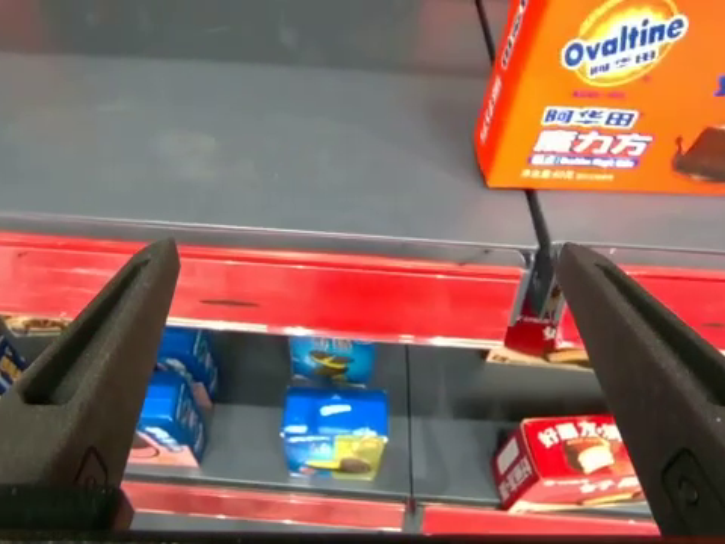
Question: how far between the point at 582,23 and the orange box seen at 656,91
[centimetres]
Answer: Approx. 4.4 cm

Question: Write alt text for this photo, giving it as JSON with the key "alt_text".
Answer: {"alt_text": "Two dark gripper fingers in front of grey store shelves with red front edges, holding a few packaged snacks."}

Question: 40 cm — is the orange box seen at 656,91 closer than that to the camera? Write 1 for yes and 0 for no.
Answer: 1

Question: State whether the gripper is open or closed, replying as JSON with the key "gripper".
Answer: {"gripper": "open"}

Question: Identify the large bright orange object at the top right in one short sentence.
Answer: It is a box of Ovaltine.

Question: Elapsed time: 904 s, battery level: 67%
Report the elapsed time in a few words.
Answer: 904 s elapsed

